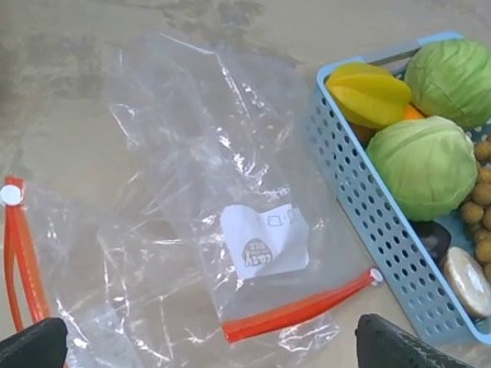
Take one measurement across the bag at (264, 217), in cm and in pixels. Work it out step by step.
Physical size ≈ 23.3 cm
Opposite edges: (182, 42), (312, 317)
Size in the image = √((312 - 182)² + (317 - 42)²) = 304 px
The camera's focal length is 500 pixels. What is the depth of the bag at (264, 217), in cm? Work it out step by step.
Depth = focal length × physical size / size in the image = 500 × 23.3 / 304 = 38.3 cm
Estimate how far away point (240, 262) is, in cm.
30.9
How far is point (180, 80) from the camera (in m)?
0.384
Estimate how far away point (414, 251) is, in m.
0.438
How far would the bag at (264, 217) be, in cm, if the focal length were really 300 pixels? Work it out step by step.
Depth = focal length × physical size / size in the image = 300 × 23.3 / 304 = 23.0 cm
